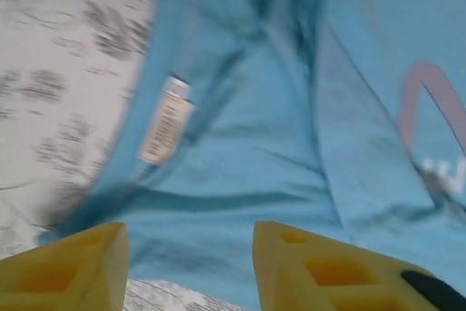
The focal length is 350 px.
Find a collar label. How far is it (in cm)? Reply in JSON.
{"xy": [163, 120], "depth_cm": 19.6}
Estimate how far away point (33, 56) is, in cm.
17.9
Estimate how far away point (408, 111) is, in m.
0.21
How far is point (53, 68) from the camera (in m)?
0.18
